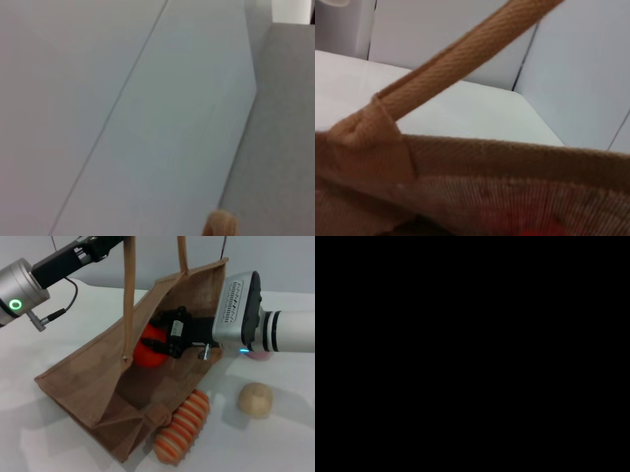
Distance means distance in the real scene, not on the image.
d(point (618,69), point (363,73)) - 0.499m
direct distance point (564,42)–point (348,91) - 0.452m
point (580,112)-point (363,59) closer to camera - Point (580,112)
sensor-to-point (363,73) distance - 0.643m
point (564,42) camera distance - 0.650m
